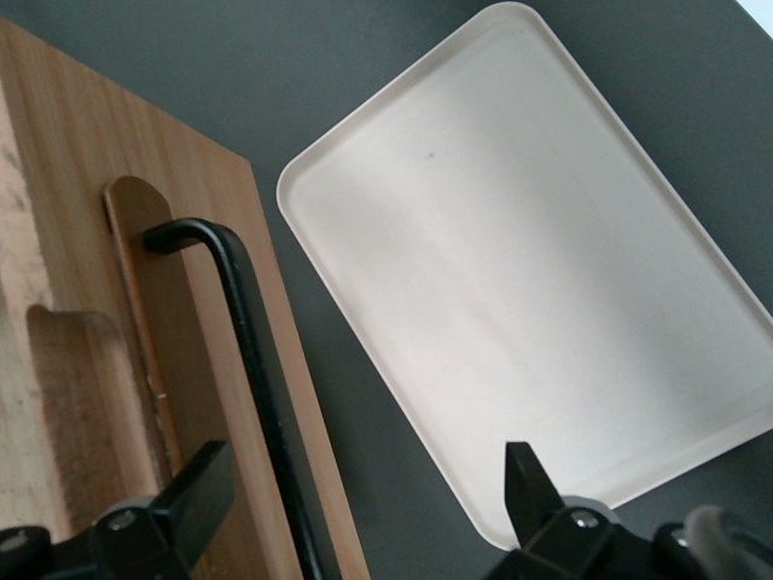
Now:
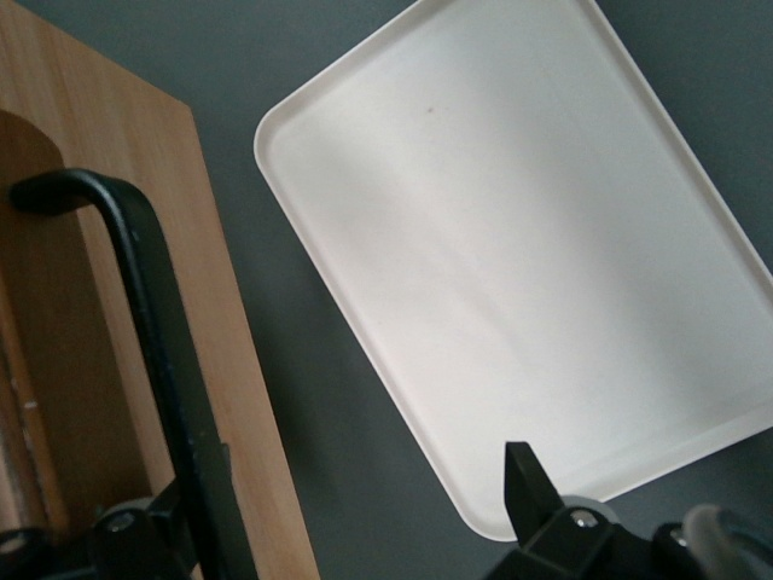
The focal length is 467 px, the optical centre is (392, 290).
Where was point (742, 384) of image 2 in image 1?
[733, 393]
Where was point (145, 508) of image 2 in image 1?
on the gripper
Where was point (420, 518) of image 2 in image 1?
[438, 532]
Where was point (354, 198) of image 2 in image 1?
[366, 236]
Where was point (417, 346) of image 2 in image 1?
[428, 367]
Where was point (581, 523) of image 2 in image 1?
on the gripper
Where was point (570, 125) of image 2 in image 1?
[557, 162]
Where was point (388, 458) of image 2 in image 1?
[405, 475]
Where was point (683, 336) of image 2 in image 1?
[674, 349]
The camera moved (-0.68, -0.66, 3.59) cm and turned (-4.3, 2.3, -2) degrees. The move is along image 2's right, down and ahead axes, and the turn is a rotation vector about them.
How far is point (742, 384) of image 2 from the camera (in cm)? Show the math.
Same point in image 1: (733, 393)
Lens distortion: small
Without the rotation = (733, 393) rotated by (4.3, -2.3, 2) degrees = (698, 365)
Disparity in x = 698 - 742 = -44 px
Pixels from centre = 698 - 392 = 306 px
Depth = (focal length * move right - pixels from centre * move ahead) / disparity = (467 * (-0.68) - 306 * 3.59) / (-44) = (-317.56 - 1098.54) / (-44) = -1416.1 / (-44) = 32.2 cm
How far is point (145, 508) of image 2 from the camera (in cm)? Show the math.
Same point in image 1: it moves with the camera, so can't triangulate
Estimated depth ~ 10.7 cm
